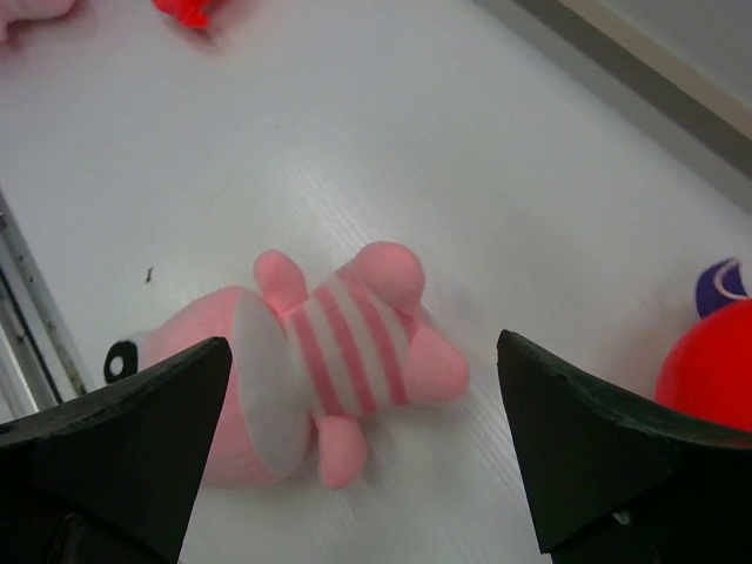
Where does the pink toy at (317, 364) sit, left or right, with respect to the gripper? left
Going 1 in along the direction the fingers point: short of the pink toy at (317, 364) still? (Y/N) Y
